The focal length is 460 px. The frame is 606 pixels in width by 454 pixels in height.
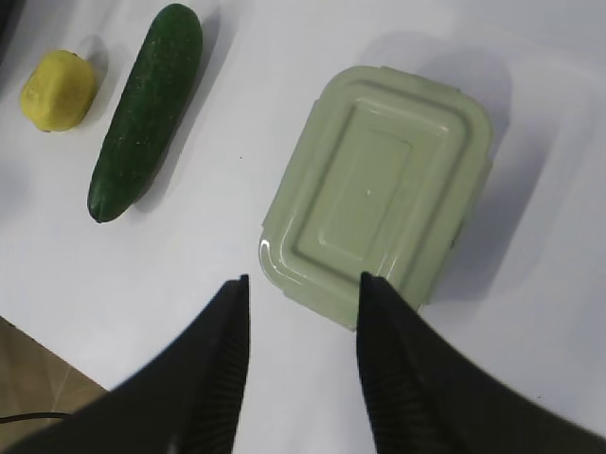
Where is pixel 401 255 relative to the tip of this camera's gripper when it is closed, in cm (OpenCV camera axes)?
(5.2, -0.1, 12.3)

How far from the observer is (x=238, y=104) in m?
0.356

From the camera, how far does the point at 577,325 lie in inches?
10.69

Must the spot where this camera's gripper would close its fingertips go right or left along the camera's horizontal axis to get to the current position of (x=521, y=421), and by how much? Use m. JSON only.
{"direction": "right", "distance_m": 0.030}

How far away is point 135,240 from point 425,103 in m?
0.250

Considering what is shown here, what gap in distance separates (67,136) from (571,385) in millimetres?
419

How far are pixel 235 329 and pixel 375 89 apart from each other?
19.2 cm

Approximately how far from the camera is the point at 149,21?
391 millimetres

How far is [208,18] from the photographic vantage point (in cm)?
37.2

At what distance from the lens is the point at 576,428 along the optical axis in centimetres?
6.1

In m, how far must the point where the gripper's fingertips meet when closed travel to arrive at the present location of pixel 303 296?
0.146

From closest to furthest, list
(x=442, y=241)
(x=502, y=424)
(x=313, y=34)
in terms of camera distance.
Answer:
(x=502, y=424) → (x=442, y=241) → (x=313, y=34)

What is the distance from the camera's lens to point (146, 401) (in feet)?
0.222

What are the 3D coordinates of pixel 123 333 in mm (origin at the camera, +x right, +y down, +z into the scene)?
(-144, 98, 371)

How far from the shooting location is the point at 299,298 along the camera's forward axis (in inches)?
10.49

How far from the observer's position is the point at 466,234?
29.5 centimetres

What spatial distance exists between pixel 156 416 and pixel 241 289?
0.148ft

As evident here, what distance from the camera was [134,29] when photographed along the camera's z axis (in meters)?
0.394

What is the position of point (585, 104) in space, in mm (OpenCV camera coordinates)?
(168, -63, 280)

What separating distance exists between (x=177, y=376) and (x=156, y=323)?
0.309m

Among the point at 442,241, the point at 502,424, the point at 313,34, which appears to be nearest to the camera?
the point at 502,424

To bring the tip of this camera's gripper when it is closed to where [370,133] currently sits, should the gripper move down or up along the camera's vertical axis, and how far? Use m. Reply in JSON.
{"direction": "up", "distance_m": 0.068}

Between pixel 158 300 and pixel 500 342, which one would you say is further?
pixel 158 300

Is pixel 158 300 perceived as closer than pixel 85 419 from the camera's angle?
No

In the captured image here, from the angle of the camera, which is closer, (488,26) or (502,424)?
(502,424)

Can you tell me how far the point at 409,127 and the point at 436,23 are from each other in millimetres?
108

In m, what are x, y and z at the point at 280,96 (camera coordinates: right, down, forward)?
(-0.018, -0.084, 0.345)
